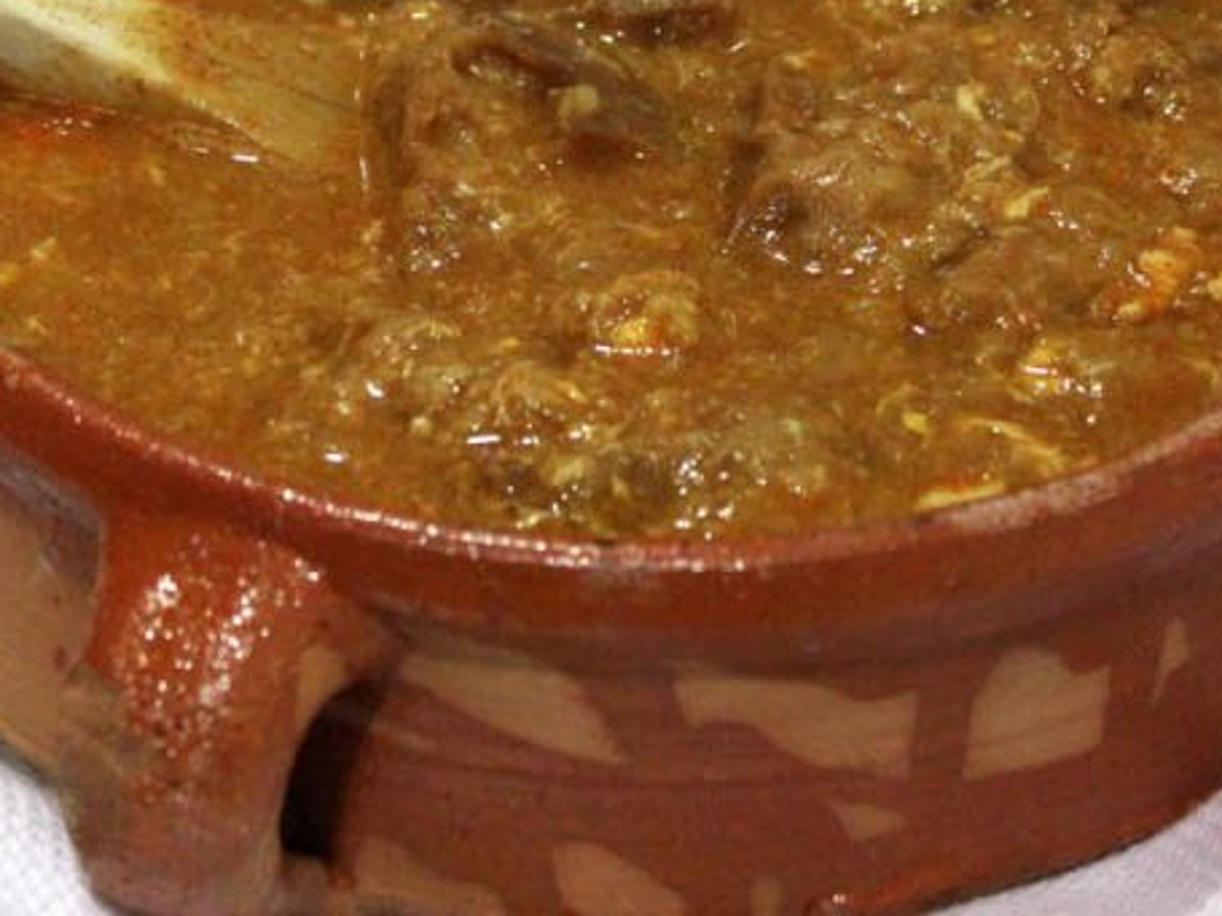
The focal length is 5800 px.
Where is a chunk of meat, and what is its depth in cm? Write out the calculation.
Position in the image: (495, 135)
Opposite edges: (385, 189), (624, 71)
Size in pixels = √((624 − 385)² + (189 − 71)²) = 267 px
Actual size ≈ 2.4 cm
Distance = focal length × actual size / size in pixels = 5800 × 2.4 / 267 = 52.1 cm
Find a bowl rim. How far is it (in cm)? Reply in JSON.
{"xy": [785, 560], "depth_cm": 47.1}
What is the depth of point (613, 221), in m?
0.52
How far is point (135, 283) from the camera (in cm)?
51.3
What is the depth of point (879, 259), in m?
0.51
